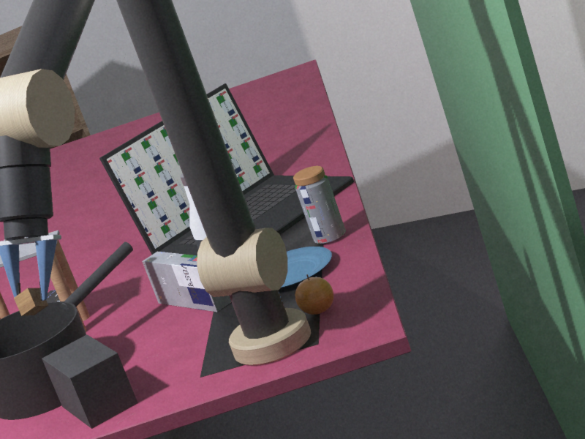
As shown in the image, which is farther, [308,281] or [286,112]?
[286,112]

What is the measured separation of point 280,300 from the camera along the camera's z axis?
2472mm

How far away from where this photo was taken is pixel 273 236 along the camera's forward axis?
8.015 ft

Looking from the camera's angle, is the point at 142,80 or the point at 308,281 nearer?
the point at 308,281

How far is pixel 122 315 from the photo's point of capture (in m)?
2.85

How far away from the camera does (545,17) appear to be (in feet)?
15.97

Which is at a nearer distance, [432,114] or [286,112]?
[286,112]

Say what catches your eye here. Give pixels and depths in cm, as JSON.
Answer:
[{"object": "jar", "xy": [319, 205], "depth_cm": 280.6}, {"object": "pot", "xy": [24, 333], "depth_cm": 271.3}]

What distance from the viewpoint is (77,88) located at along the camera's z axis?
17.819 ft

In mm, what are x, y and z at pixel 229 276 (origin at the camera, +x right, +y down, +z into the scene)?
(-99, 90, 2417)

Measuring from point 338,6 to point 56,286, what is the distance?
8.071ft

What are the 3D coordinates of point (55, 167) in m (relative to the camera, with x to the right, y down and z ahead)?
(-0.601, -0.131, 3.929)

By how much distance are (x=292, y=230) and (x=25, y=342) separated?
1.850 feet

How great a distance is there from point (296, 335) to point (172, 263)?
38.2 cm

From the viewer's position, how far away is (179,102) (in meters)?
2.32

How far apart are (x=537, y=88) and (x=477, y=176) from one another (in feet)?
4.92

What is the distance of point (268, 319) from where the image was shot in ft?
8.05

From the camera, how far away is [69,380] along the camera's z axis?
242.3 centimetres
